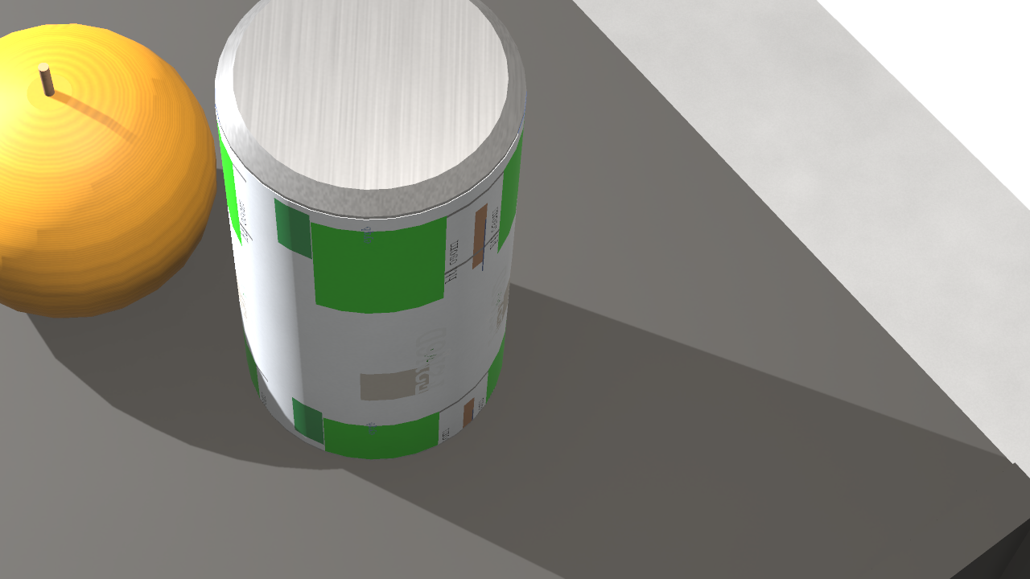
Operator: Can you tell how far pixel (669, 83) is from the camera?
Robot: 0.906 meters.
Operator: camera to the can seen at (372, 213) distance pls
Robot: 0.441 meters.
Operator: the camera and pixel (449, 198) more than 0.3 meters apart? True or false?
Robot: True.
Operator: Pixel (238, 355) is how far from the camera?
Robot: 0.557 meters.
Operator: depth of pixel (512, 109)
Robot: 0.454 meters.
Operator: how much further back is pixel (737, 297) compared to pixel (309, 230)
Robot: 0.123 meters.
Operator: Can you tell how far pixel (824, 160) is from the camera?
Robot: 0.890 meters.
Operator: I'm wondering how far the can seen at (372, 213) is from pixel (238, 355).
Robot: 0.128 meters.
